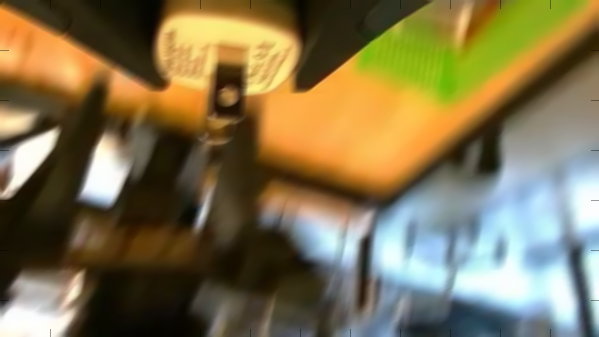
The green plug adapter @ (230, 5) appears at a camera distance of 77 millimetres.
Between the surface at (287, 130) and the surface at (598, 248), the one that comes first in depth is the surface at (287, 130).
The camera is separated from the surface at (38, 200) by 150 millimetres.
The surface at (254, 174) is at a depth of 194 millimetres.
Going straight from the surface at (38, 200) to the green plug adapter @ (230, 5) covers 119 millimetres.
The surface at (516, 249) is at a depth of 2993 millimetres.
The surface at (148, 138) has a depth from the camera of 641 millimetres.
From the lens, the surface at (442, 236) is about 2972 millimetres away.
